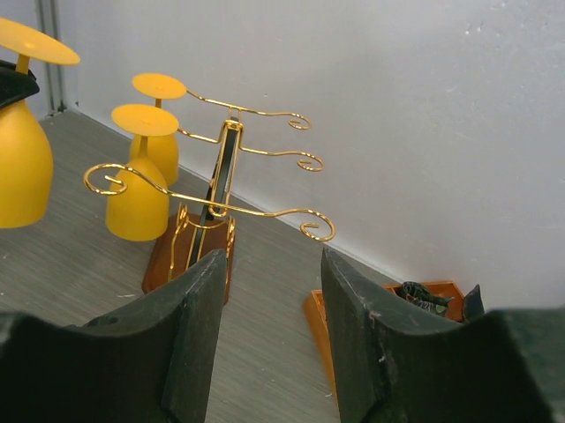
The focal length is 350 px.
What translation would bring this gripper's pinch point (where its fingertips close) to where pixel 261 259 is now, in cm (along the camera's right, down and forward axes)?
(-2.9, 6.7, 52.1)

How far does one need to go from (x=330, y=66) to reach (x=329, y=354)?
47.2 cm

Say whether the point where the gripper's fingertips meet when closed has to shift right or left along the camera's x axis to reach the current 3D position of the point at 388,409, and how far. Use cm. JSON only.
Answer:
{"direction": "right", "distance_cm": 2.4}

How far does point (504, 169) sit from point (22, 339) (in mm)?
681

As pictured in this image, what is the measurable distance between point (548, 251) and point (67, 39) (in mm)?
1054

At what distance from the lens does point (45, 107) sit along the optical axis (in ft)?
2.687

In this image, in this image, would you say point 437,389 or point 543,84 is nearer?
point 437,389

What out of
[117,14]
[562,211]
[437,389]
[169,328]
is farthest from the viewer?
[117,14]

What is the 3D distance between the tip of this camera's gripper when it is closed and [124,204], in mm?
355

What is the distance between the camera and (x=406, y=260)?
29.23 inches

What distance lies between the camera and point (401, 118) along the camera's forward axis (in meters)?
0.590

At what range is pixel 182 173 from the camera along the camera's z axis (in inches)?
30.73

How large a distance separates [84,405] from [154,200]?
434 millimetres

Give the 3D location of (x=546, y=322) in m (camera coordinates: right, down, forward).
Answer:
(0.026, 0.011, 0.034)

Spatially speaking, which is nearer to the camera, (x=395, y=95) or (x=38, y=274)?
(x=38, y=274)

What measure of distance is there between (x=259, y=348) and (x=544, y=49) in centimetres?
59.3

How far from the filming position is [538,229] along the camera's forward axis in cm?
60.8

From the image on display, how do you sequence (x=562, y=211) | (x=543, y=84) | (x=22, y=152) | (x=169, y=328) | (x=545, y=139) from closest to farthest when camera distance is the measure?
(x=169, y=328) → (x=22, y=152) → (x=543, y=84) → (x=545, y=139) → (x=562, y=211)

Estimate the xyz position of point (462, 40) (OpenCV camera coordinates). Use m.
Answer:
(0.269, -0.257, 0.501)

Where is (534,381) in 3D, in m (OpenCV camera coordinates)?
(0.024, 0.015, 0.031)

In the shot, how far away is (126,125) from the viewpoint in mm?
390

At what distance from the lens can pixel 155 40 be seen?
2.204 feet

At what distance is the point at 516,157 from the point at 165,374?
0.651 meters

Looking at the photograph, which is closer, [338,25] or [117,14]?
[338,25]

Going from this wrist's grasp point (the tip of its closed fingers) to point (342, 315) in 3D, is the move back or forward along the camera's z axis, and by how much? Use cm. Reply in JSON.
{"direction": "back", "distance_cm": 4.8}

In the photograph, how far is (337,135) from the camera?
64.7 centimetres

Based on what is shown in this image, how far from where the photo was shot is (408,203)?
0.670 metres
